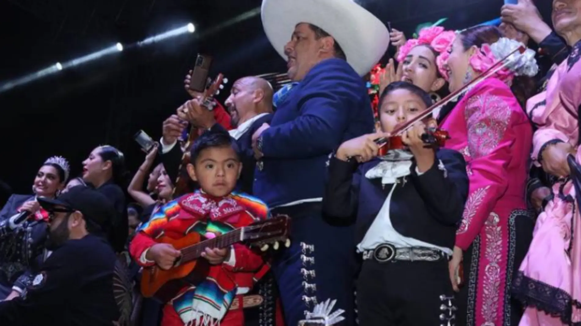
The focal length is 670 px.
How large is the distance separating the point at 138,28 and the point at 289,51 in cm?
588

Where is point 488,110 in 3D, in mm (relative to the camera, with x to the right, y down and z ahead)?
(794, -211, 2695)

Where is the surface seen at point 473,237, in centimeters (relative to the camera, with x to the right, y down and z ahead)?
(67, 27, 248)

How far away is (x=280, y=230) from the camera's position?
2.35 meters

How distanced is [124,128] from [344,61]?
6.08 metres

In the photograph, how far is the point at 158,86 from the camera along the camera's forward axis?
8.78 metres

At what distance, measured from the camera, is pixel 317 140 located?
2488 mm

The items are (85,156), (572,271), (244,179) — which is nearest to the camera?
(572,271)

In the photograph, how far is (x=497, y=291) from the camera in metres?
2.52

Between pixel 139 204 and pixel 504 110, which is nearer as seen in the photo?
pixel 504 110

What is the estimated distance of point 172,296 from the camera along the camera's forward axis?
2693 millimetres

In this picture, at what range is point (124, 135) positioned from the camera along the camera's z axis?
8.49m

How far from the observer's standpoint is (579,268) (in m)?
2.10

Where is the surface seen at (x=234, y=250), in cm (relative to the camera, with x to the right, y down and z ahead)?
(-22, 34, 264)

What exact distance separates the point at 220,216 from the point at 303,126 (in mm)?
527

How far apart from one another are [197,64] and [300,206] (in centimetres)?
123

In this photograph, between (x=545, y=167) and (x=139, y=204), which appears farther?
(x=139, y=204)

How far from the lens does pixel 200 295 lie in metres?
2.65

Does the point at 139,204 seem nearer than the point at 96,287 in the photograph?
No

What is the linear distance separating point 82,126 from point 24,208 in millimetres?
3398

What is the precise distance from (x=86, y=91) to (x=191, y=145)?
18.3ft

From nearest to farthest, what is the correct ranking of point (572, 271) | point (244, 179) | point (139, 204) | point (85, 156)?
point (572, 271) < point (244, 179) < point (139, 204) < point (85, 156)

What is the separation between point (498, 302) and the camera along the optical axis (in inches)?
99.1
